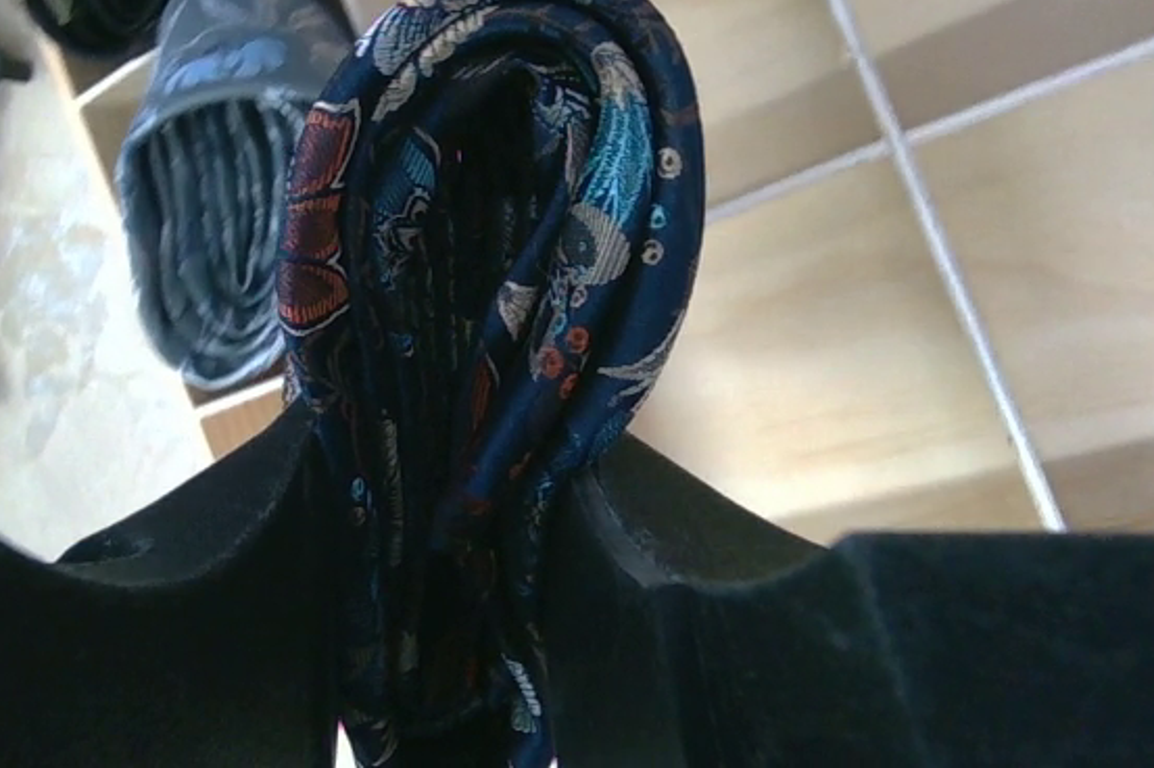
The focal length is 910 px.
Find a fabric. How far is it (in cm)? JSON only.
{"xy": [491, 247], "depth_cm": 10.7}
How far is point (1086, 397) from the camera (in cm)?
22.3
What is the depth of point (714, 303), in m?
0.26
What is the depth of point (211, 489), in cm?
9.0
